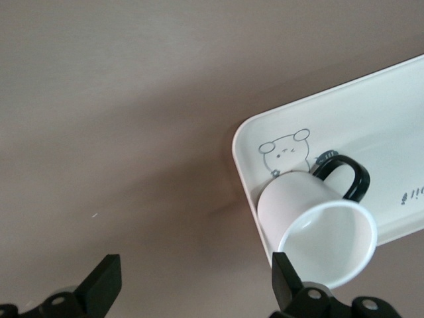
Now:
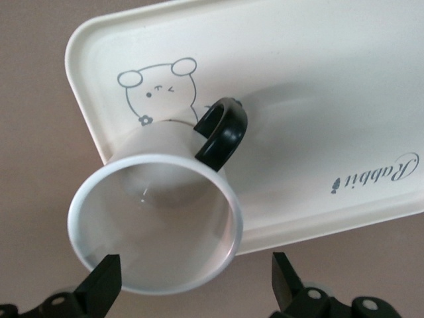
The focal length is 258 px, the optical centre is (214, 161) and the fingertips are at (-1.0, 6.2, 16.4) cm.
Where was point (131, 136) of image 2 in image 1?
[274, 187]
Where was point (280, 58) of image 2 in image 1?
[363, 120]
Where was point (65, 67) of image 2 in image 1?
[233, 148]
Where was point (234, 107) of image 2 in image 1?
[358, 164]
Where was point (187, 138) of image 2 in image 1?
[320, 183]
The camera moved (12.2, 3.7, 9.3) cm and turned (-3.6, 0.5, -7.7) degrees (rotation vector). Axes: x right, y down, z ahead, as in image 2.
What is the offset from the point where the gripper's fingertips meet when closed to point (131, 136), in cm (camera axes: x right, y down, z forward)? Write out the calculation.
In image 1: (274, 187)
Lens distortion: small
With the camera's turn undone = (274, 187) rotated by (3.6, -0.5, 7.7) degrees = (268, 178)
Shift in x = 268 - 131 = 137 px
Pixels from centre = 268 - 214 = 54 px
Depth = (focal length * move right - pixels from centre * move ahead) / shift = (258 * 12.2 - 54 * 9.3) / 137 = (3147.6 - 502.2) / 137 = 2645.4 / 137 = 19.3 cm
Right of the camera = (x - centre x) * depth / focal length = (131 - 214) * 19.3 / 258 = -6.2 cm
Down from the camera = (y - centre y) * depth / focal length = (136 - 161) * 19.3 / 258 = -1.9 cm
From the fingertips = (right, down, depth) - fingertips = (-6.2, -1.9, 19.3) - (-1.0, 6.2, 16.4) = (-5.2, -8.1, 2.9) cm
Would closing now pinch that exact spot? no
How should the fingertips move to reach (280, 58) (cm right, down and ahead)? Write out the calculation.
In image 1: (363, 120)
Lens distortion: small
With the camera's turn undone = (363, 120) rotated by (3.6, -0.5, 7.7) degrees = (367, 124)
Shift in x = 367 - 280 = 87 px
Pixels from centre = 367 - 214 = 153 px
Depth = (focal length * move right - pixels from centre * move ahead) / shift = (258 * 12.2 - 153 * 9.3) / 87 = (3147.6 - 1422.9) / 87 = 1724.7 / 87 = 19.8 cm
Right of the camera = (x - centre x) * depth / focal length = (280 - 214) * 19.8 / 258 = 5.1 cm
Down from the camera = (y - centre y) * depth / focal length = (58 - 161) * 19.8 / 258 = -7.9 cm
From the fingertips = (right, down, depth) - fingertips = (5.1, -7.9, 19.8) - (-1.0, 6.2, 16.4) = (6.1, -14.1, 3.4) cm
Would closing now pinch that exact spot? no
